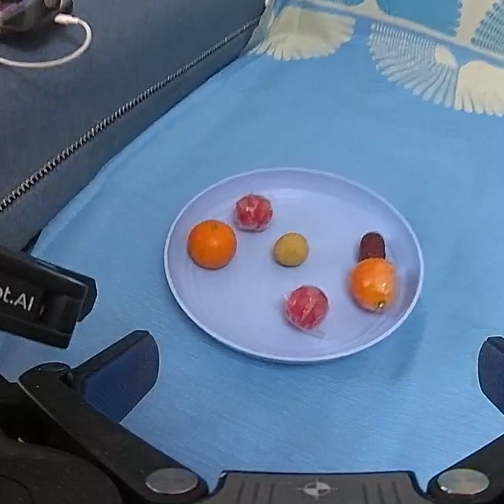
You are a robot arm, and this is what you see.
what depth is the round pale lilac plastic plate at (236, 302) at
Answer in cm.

Roughly 36.3 cm.

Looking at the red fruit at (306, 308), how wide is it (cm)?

Roughly 3.2 cm.

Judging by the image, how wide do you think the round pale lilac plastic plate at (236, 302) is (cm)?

Roughly 19.7 cm.

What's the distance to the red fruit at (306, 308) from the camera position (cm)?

Roughly 34.0 cm.

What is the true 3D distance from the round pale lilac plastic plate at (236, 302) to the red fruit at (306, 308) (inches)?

Roughly 2.3 in.

